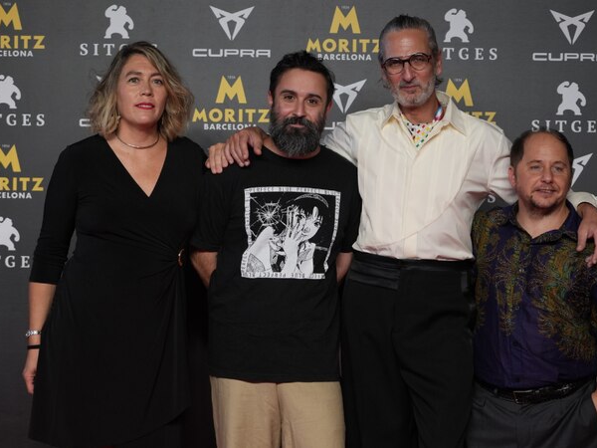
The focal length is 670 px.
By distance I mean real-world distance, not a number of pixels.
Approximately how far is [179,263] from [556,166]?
116 cm

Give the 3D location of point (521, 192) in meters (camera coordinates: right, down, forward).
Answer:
(0.65, -0.09, 1.95)

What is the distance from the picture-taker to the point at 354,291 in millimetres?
2075

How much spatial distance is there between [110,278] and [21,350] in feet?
4.38

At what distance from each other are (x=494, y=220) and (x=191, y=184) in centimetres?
93

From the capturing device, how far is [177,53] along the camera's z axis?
2.89 meters

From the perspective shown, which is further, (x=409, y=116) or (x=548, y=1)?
(x=548, y=1)

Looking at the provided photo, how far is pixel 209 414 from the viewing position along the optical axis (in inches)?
115

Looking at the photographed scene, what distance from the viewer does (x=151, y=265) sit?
195 cm

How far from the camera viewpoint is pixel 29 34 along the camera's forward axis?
2.90 m

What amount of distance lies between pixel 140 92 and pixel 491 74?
159 cm

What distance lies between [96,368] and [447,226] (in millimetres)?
1117

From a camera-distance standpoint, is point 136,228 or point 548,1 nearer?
point 136,228

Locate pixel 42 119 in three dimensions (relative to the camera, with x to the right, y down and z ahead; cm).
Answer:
(-111, -45, 290)

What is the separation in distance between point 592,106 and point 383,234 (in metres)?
1.42

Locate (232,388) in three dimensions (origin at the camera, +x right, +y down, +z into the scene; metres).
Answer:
(-0.20, 0.49, 1.98)

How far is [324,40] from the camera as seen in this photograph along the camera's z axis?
2.88 m

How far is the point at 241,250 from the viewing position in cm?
202

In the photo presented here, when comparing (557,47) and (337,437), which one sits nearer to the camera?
(337,437)

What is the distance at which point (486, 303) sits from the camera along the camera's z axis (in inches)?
77.9

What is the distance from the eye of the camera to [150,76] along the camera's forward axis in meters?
2.07
